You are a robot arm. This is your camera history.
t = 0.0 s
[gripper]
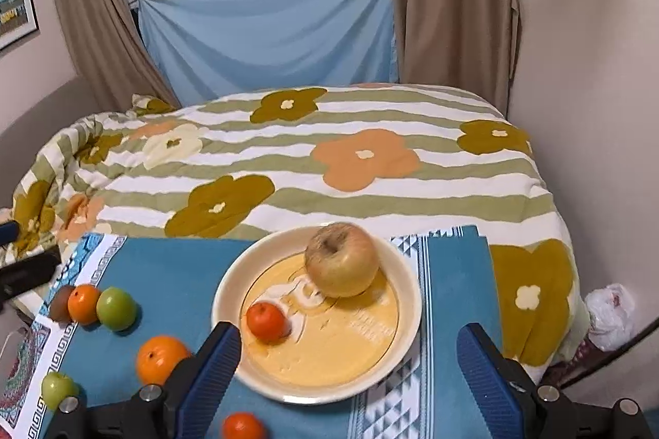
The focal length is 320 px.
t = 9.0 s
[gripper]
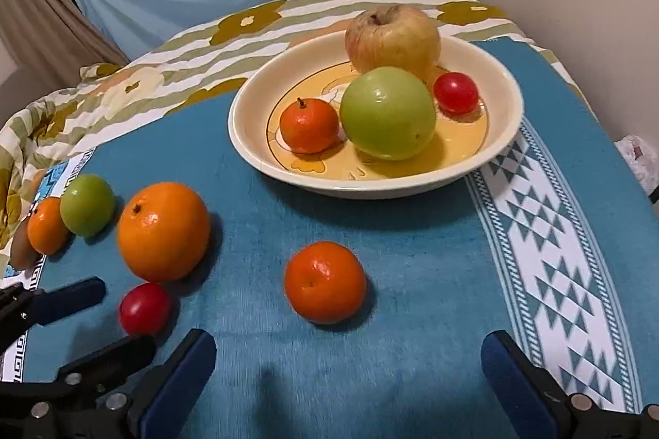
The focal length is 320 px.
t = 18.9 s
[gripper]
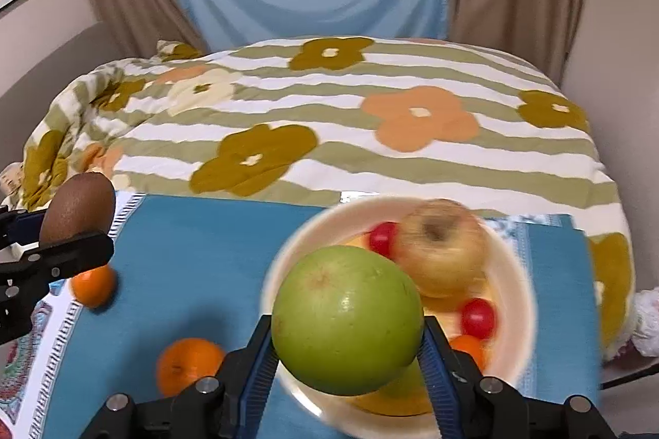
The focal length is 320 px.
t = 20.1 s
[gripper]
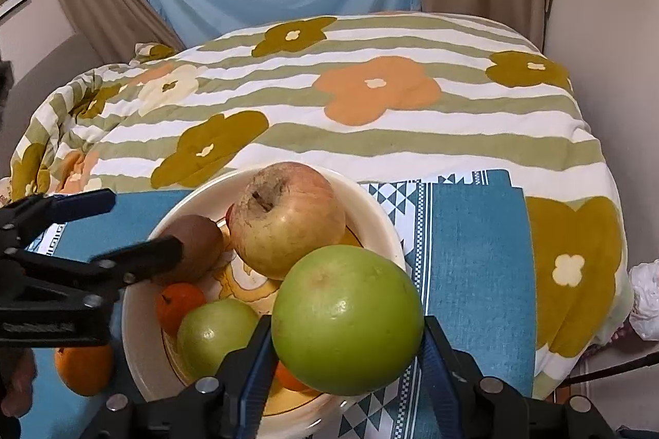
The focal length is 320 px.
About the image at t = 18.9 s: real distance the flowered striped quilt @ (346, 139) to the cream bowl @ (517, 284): 52.6cm
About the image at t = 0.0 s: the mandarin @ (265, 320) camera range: 27.6cm
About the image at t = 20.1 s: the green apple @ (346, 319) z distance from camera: 8.6cm
